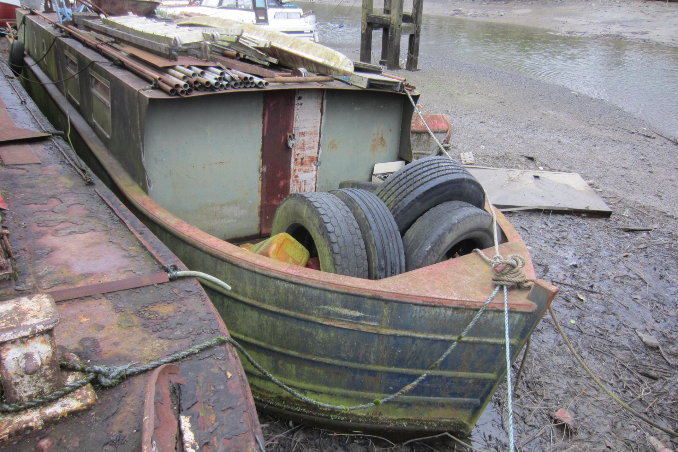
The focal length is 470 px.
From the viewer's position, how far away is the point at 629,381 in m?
3.84

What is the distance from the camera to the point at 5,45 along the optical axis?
29.9ft

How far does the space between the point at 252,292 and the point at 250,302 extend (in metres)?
0.08

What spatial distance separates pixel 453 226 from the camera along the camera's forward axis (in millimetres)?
3197

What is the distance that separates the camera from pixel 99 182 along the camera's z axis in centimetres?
330

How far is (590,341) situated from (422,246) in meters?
2.18

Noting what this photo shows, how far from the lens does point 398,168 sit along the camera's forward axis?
16.0 ft

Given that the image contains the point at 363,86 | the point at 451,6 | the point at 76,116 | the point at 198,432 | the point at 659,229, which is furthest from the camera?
the point at 451,6

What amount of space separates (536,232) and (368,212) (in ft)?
11.6

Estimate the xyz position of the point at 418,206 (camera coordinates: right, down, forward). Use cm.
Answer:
(59, -15, 345)

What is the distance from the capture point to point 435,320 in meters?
2.72

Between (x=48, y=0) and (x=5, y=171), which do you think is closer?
(x=5, y=171)

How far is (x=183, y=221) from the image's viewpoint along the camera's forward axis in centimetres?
326

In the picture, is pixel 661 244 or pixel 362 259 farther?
pixel 661 244

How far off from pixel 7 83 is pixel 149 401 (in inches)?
248

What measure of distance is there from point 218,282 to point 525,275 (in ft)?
6.17

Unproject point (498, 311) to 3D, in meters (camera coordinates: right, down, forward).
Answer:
(0.93, 0.50, 2.72)

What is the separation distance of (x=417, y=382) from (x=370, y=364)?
0.97 ft

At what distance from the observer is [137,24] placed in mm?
4633

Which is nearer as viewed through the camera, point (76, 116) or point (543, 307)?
point (543, 307)

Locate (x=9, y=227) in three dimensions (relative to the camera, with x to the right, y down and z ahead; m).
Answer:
(-1.80, 0.01, 2.55)

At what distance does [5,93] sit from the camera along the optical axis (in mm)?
5449

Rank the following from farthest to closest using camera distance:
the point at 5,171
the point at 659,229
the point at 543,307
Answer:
the point at 659,229
the point at 5,171
the point at 543,307
